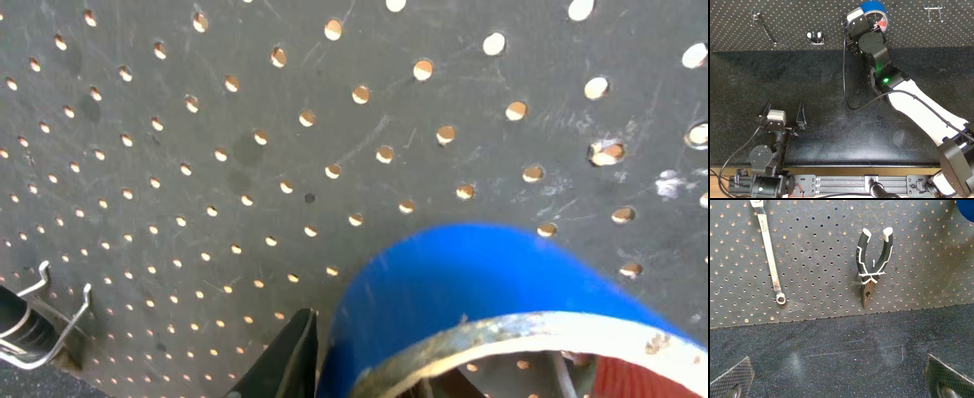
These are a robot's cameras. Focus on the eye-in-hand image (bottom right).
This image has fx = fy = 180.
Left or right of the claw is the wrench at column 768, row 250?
Left
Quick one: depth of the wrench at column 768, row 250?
0.304 meters
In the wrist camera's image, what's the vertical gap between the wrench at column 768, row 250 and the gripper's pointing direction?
0.014 meters up
